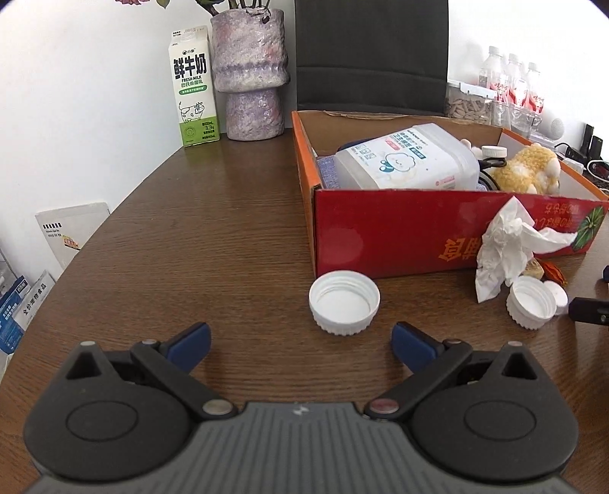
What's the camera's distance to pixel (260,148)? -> approximately 43.1 centimetres
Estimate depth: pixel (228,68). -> approximately 37.6 centimetres
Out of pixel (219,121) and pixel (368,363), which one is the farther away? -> pixel (219,121)
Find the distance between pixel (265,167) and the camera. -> approximately 36.4 centimetres
